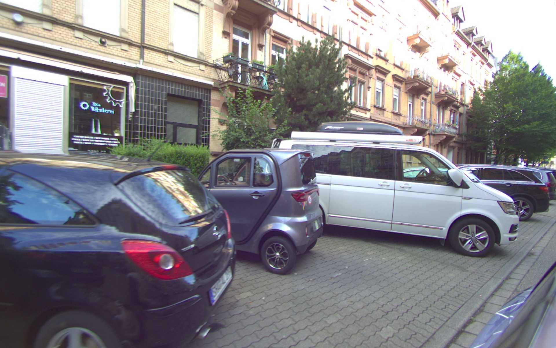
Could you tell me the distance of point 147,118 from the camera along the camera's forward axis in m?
10.5

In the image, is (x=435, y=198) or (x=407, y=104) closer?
(x=435, y=198)

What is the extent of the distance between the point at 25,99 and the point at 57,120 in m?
0.90

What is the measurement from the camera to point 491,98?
29294mm

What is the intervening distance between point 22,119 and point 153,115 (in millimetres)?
3684

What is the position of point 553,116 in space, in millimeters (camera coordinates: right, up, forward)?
(26205, 4862, 26958)

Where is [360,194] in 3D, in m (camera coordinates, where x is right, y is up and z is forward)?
(1.66, -0.44, 5.55)

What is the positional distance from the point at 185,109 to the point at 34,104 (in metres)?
4.79

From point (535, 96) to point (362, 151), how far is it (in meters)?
31.0

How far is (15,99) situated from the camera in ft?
27.0

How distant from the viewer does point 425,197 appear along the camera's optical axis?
5.26 m

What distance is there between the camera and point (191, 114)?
39.2 ft

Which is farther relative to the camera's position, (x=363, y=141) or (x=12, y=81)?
(x=12, y=81)

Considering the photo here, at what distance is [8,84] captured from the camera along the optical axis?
27.0 feet

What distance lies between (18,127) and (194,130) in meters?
5.52

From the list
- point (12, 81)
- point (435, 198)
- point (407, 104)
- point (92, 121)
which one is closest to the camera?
point (435, 198)

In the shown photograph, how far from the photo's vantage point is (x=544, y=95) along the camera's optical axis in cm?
2688

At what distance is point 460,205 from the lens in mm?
5409

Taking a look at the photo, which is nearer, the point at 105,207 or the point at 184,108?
the point at 105,207

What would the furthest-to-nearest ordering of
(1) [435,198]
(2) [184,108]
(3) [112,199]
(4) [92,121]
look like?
(4) [92,121] → (2) [184,108] → (1) [435,198] → (3) [112,199]

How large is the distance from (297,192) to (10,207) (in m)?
2.81

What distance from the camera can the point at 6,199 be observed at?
1.83 metres

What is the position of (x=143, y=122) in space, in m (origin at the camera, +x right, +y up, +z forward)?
(-4.72, 1.69, 10.39)
